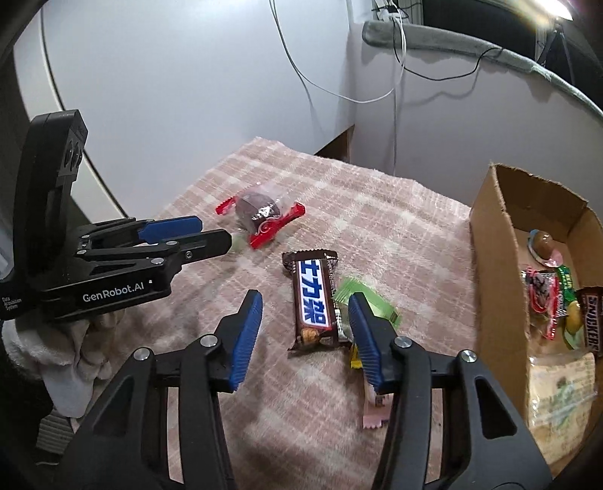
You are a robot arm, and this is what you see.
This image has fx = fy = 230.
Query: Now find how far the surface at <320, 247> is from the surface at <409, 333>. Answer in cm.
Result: Best guess: 9.7 centimetres.
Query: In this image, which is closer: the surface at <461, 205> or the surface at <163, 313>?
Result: I'd say the surface at <163, 313>.
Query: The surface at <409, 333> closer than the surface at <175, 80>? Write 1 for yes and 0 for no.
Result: 1
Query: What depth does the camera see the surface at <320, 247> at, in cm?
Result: Looks like 19.1 centimetres.
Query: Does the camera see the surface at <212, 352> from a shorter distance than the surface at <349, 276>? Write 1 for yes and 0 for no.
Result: 1
